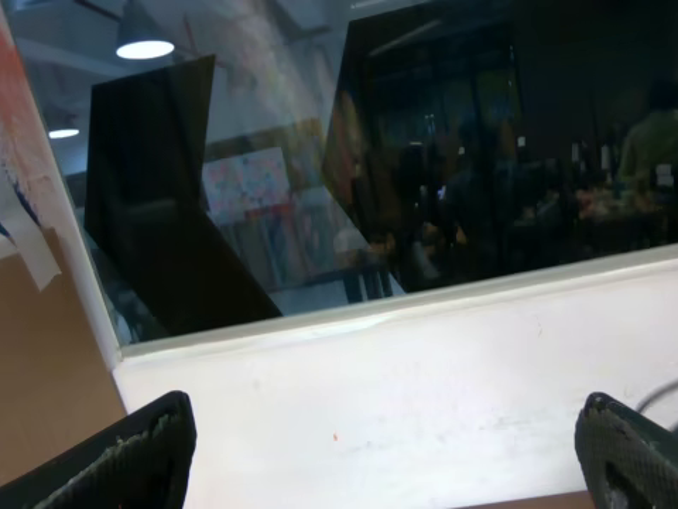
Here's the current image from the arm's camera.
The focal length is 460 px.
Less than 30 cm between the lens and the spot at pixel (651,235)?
no
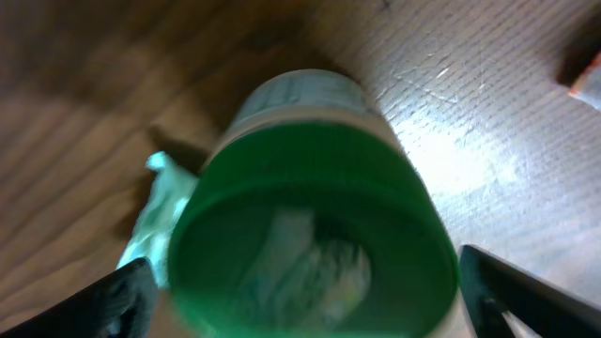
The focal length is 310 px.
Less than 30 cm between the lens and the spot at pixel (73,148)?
yes
